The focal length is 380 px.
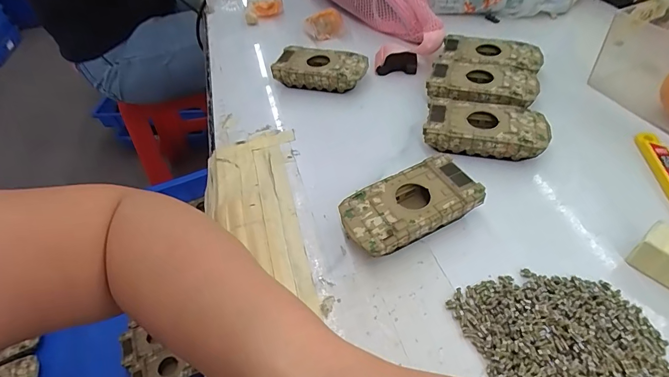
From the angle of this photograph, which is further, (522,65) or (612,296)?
(522,65)

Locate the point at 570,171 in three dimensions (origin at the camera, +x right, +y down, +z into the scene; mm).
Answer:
(188, -14, 306)

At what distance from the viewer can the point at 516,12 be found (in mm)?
476

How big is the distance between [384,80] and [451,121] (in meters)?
0.121

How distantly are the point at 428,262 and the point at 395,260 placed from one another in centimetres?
2.3

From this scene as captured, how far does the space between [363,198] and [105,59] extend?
0.810 metres

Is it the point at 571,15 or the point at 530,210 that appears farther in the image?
the point at 571,15

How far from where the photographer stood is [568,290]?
0.236m

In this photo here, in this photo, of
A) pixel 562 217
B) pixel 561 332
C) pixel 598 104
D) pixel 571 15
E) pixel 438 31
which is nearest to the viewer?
pixel 561 332

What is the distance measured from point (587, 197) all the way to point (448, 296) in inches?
5.43

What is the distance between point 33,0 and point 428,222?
98.9 centimetres

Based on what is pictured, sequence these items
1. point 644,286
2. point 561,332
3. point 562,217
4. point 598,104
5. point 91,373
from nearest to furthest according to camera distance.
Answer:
1. point 561,332
2. point 644,286
3. point 562,217
4. point 598,104
5. point 91,373

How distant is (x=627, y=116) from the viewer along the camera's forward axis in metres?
0.342

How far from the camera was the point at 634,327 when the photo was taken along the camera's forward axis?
0.725ft

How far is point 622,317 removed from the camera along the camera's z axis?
0.225 meters

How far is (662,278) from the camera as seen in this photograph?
23.6 centimetres

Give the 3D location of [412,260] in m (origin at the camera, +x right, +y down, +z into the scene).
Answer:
(0.054, 0.050, 0.266)

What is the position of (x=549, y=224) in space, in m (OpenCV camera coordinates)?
(0.155, 0.026, 0.277)

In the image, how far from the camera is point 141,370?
0.499 metres

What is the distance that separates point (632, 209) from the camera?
0.274 meters

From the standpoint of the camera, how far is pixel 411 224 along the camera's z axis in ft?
0.847

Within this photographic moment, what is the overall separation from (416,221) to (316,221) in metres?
0.080

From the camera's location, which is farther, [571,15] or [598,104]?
[571,15]
